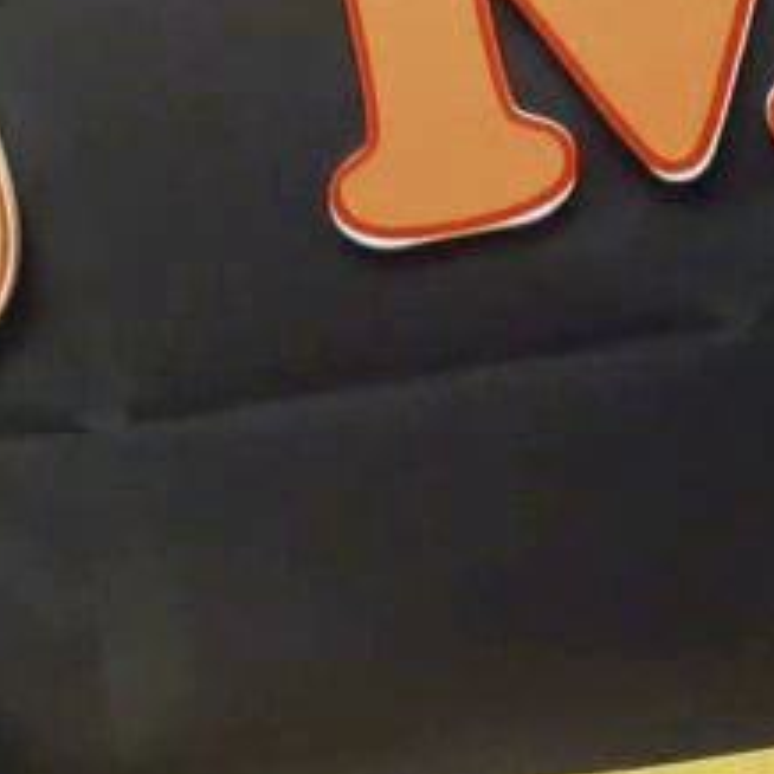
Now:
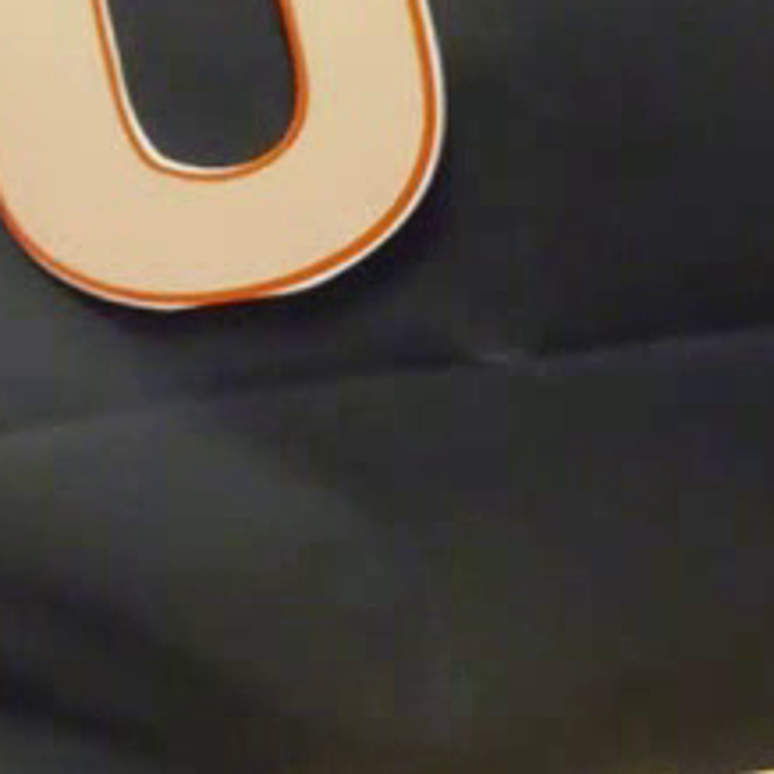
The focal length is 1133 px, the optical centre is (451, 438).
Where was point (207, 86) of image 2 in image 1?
out of view
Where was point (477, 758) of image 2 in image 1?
[160, 771]
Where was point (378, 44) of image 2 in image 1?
out of view
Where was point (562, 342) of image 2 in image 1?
[151, 407]
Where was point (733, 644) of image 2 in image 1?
[367, 677]
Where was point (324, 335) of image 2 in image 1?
out of view
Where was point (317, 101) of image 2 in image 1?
out of view
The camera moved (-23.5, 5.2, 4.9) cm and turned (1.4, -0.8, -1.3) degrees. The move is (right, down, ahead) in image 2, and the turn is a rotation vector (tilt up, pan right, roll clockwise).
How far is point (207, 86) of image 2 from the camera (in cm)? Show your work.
Match in image 1: out of view, so can't triangulate
Estimated depth ≈ 60.3 cm
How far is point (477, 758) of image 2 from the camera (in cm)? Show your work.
Match in image 1: (160, 771)
Lens distortion: too large to triangulate
Estimated depth ≈ 78.0 cm
